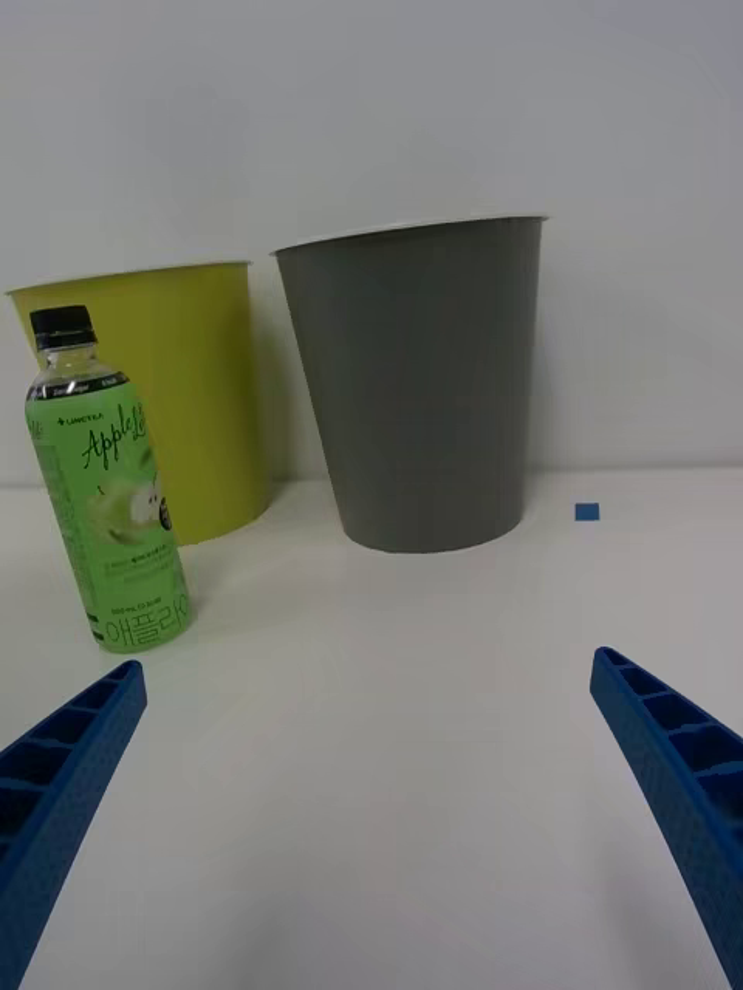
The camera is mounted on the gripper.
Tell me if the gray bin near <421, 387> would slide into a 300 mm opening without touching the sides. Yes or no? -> yes
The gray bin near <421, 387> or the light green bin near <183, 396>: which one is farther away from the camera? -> the light green bin
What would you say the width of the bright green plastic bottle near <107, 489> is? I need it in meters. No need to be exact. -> 0.06 m
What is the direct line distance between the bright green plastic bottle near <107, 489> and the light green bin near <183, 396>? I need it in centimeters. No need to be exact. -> 17 cm
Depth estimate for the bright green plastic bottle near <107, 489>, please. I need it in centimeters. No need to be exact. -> 34 cm
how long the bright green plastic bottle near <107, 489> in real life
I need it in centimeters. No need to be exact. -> 21 cm
